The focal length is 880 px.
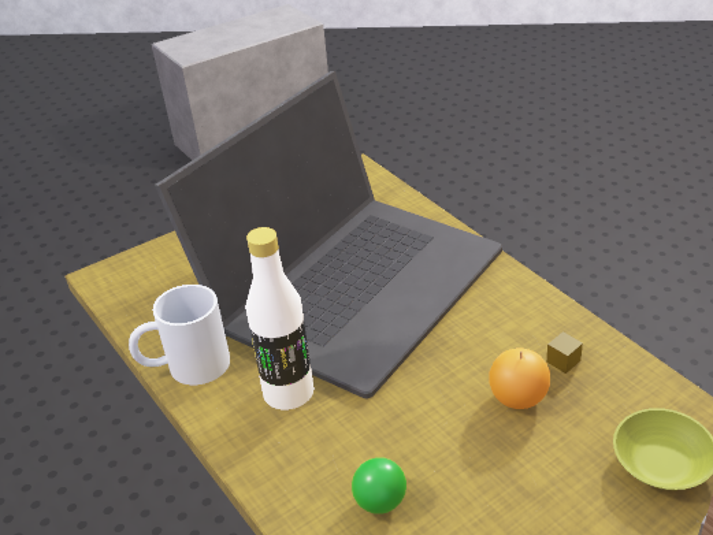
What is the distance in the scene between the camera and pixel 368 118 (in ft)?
9.355

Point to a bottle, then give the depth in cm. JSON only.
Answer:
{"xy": [277, 326], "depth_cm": 96.8}

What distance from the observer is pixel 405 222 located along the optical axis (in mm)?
1307

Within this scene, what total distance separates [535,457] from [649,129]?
1983 millimetres

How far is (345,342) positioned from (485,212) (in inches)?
53.50

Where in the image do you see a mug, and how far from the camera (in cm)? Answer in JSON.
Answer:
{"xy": [186, 342], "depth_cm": 105.0}

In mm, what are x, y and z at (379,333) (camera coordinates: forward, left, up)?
(1122, -30, -83)

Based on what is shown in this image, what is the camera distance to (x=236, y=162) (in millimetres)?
1138

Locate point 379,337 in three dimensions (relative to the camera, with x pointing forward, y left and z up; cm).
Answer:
(111.6, -2.9, -8.8)

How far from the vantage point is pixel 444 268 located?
3.984 feet

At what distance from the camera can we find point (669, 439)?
958mm

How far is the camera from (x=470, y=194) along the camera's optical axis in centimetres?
247.2

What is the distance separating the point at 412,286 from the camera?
1189mm

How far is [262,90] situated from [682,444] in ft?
6.344

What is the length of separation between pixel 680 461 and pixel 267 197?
614mm

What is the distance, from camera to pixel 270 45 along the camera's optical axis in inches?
101.26

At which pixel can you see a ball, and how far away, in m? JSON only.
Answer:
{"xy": [378, 486], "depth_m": 0.889}

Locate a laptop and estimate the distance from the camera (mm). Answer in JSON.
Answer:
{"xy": [325, 236], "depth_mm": 1281}
